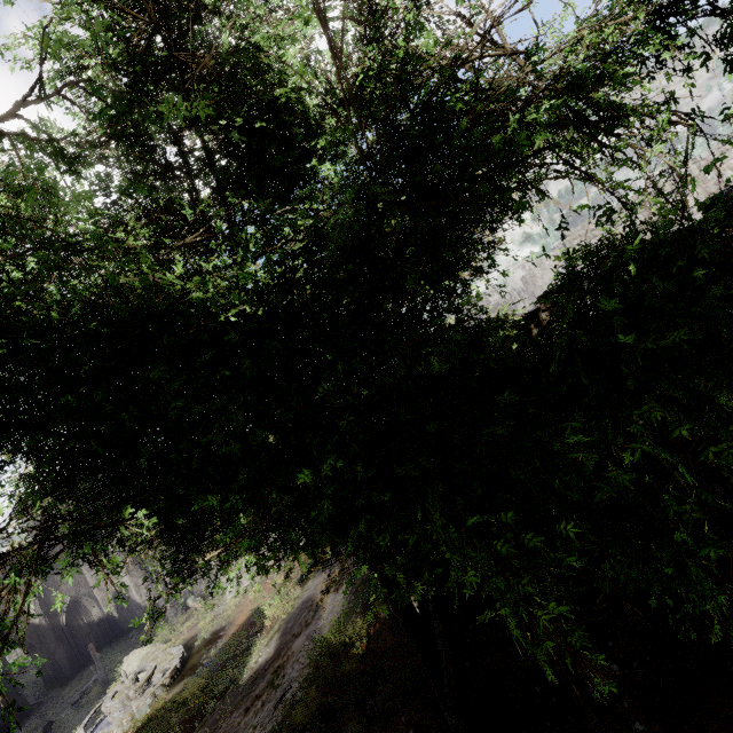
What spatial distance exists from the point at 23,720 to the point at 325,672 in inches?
1015

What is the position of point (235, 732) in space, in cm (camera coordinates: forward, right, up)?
(1046, -374, -1044)

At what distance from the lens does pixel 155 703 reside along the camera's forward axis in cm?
1419

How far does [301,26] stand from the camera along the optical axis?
2908 mm

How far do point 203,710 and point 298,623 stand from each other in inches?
144

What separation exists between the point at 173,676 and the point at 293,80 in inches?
820

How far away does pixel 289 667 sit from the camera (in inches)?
468

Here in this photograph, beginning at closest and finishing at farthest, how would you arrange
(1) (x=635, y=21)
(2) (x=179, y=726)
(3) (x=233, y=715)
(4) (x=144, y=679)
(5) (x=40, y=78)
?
(5) (x=40, y=78), (1) (x=635, y=21), (3) (x=233, y=715), (2) (x=179, y=726), (4) (x=144, y=679)

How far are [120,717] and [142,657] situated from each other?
536 centimetres

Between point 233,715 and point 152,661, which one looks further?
point 152,661

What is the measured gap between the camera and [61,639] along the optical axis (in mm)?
26516

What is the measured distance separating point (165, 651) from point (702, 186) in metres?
37.2

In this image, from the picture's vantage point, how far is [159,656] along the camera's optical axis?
1709 centimetres

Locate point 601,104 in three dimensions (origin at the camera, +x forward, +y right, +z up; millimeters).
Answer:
(2324, 1493, 1660)

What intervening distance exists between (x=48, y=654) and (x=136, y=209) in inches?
1415

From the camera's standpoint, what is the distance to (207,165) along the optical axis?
14.4ft

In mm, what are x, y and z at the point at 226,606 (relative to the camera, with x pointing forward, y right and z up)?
(19469, -7453, -12746)

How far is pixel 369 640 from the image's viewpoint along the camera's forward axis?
11.1m

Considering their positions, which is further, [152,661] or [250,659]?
[152,661]

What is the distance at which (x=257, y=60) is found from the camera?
12.1 ft

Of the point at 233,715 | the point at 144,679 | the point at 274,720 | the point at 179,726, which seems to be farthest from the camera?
the point at 144,679

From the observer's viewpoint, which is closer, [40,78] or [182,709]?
[40,78]

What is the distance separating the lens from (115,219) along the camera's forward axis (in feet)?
14.9
